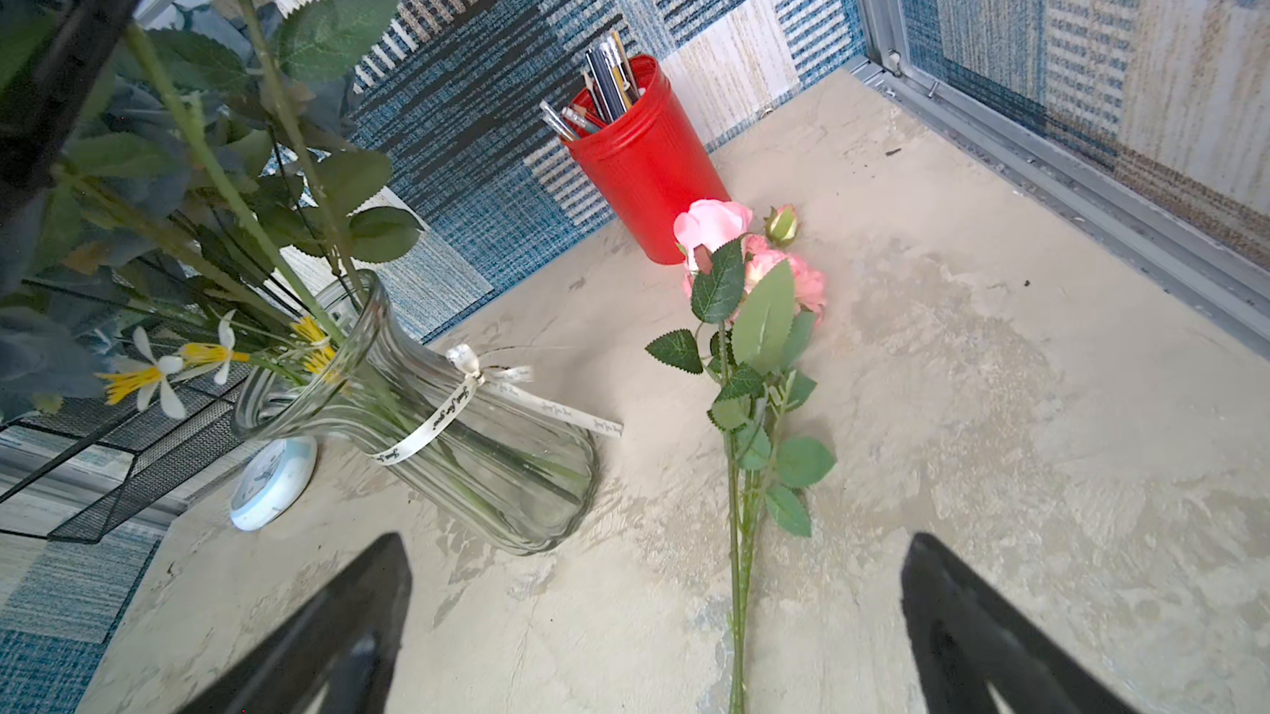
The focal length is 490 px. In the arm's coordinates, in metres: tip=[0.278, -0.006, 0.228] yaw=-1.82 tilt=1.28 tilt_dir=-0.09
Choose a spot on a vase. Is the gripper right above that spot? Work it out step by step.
Vase: pixel (451, 441)
Going straight down, the gripper lands at: (891, 710)
Offset right in the picture: about -0.202 m
Offset up in the picture: about 0.117 m
Picture right, in the arm's axes = (cos(yaw), sin(yaw)) = (cos(-1.82), sin(-1.82)) = (-0.247, -0.969)
Picture up, in the arm's axes = (-sin(yaw), cos(yaw)) = (0.969, -0.247)
Move = offset right * picture right + offset up * picture up = -0.202 * (-0.247, -0.969) + 0.117 * (0.969, -0.247) = (0.163, 0.167) m
New position = tip + move = (0.278, -0.006) + (0.163, 0.167) = (0.441, 0.161) m
Length of the move = sqrt(0.163^2 + 0.167^2) = 0.233 m
Lined up (within 0.02 m)? 0.233 >= 0.02, so no
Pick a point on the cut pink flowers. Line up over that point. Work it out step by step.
Cut pink flowers: pixel (744, 268)
Going straight down, the gripper lands at: (891, 710)
Offset right in the picture: about -0.019 m
Offset up in the picture: about 0.222 m
Picture right, in the arm's axes = (cos(yaw), sin(yaw)) = (cos(-1.82), sin(-1.82)) = (-0.247, -0.969)
Picture up, in the arm's axes = (-sin(yaw), cos(yaw)) = (0.969, -0.247)
Move = offset right * picture right + offset up * picture up = -0.019 * (-0.247, -0.969) + 0.222 * (0.969, -0.247) = (0.220, -0.036) m
New position = tip + move = (0.278, -0.006) + (0.220, -0.036) = (0.498, -0.042) m
Length of the move = sqrt(0.220^2 + (-0.036)^2) = 0.223 m
Lined up before the move (within 0.02 m)? 0.223 >= 0.02, so no
